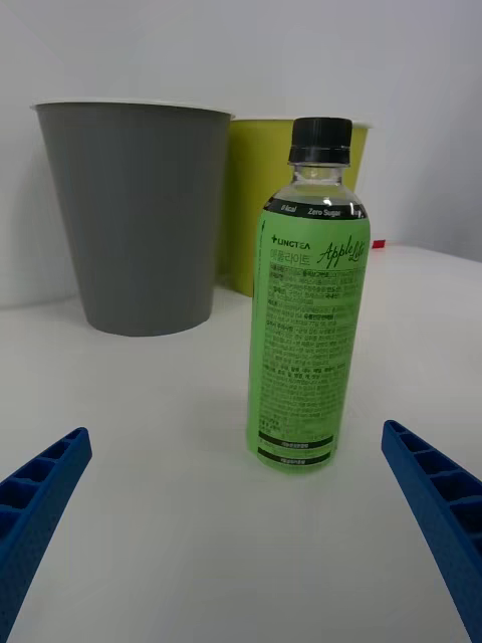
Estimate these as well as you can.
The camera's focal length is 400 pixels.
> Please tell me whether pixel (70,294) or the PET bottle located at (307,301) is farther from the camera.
Pixel (70,294).
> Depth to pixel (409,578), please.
18.0 centimetres.
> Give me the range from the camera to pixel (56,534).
20.3 centimetres.
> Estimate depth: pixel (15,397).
32.1 centimetres.
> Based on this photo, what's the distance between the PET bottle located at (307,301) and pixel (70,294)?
43.2 centimetres.
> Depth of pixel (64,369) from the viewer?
36.4 centimetres.
